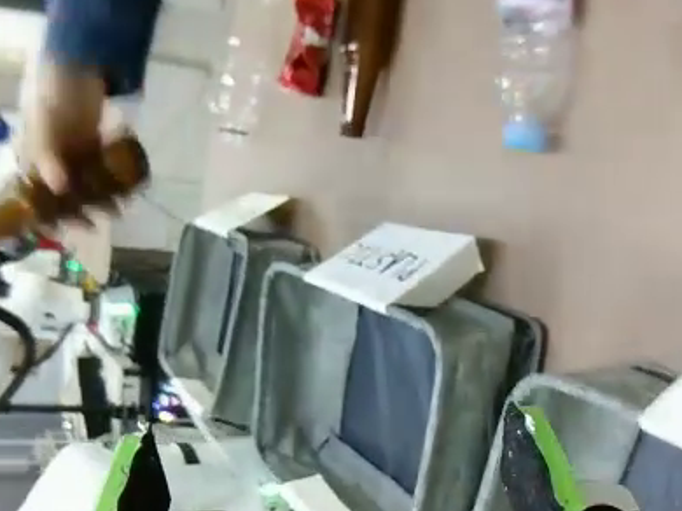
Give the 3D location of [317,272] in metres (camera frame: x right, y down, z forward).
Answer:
(-0.020, 0.014, 0.557)

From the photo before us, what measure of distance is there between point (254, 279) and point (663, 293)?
1.459 ft

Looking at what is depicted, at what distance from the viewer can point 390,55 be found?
0.649 m

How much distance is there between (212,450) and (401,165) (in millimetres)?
563

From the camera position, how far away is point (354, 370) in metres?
0.645

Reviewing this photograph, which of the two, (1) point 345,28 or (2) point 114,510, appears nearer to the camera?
(2) point 114,510

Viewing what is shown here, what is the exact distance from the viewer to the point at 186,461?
0.928 m

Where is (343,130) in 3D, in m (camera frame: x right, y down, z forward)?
(0.003, -0.130, 0.655)

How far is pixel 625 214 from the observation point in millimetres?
408

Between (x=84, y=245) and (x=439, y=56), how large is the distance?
5.838ft

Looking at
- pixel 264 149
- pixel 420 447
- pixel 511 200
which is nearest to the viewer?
pixel 511 200

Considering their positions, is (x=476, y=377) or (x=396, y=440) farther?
(x=396, y=440)

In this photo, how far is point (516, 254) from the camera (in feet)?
1.612

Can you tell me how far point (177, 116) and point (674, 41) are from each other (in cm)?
229.0

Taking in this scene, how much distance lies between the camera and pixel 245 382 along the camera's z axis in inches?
28.28

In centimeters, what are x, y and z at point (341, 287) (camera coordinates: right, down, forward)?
(0.1, 2.6, 51.4)

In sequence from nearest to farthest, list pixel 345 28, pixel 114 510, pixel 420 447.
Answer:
1. pixel 114 510
2. pixel 420 447
3. pixel 345 28

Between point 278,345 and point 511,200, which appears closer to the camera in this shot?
point 511,200

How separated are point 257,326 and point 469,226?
0.799 ft

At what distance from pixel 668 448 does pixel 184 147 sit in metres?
2.334

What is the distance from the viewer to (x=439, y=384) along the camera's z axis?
1.332 ft

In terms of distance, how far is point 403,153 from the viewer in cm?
62.4

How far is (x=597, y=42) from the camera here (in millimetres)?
431
